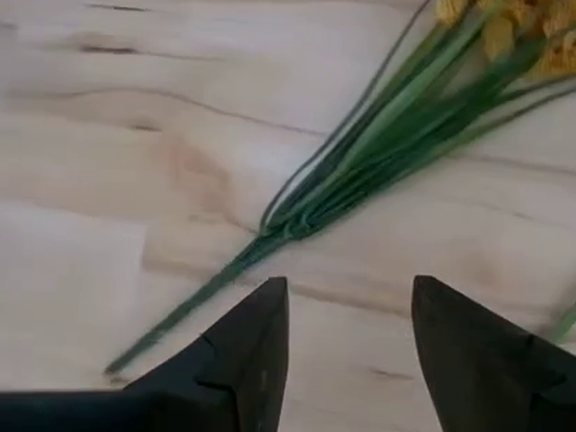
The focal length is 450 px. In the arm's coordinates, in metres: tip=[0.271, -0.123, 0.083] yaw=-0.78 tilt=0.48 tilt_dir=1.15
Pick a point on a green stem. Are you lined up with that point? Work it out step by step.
Green stem: at (266, 245)
Going straight down, the gripper lands at: (370, 280)
Offset right in the picture ≈ -0.046 m
Offset up in the picture ≈ 0.015 m
Picture right, in the arm's axes = (cos(yaw), sin(yaw)) = (cos(-0.78), sin(-0.78)) = (0.711, -0.703)
Picture up, in the arm's axes = (-sin(yaw), cos(yaw)) = (0.703, 0.711)
Move = offset right · picture right + offset up · picture up = -0.046 · (0.711, -0.703) + 0.015 · (0.703, 0.711) = (-0.022, 0.043) m
Goal = tip + move = (0.271, -0.123) + (-0.022, 0.043) = (0.249, -0.080) m
Length of the move = √((-0.022)² + 0.043²) = 0.048 m
Lined up (within 0.02 m)? 0.048 ≥ 0.02, so no
